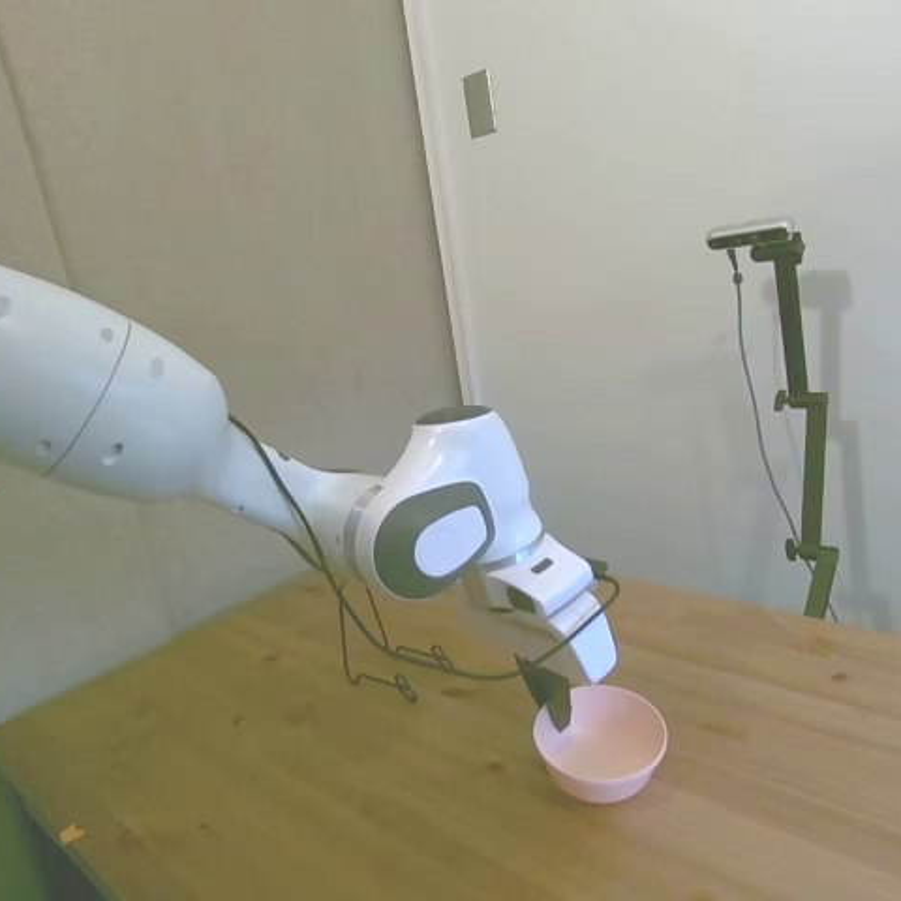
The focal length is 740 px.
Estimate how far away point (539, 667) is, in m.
0.704
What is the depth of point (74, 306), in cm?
41.9
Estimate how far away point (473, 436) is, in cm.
60.7
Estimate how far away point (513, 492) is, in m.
0.629
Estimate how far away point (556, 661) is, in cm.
65.7
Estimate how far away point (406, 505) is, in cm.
56.2
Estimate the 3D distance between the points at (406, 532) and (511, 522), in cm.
11.2
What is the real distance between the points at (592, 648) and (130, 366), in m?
0.409
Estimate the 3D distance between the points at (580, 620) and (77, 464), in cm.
38.8
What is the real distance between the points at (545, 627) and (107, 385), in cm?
39.8
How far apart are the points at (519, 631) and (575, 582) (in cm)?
9.9
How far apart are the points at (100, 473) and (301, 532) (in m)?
0.219
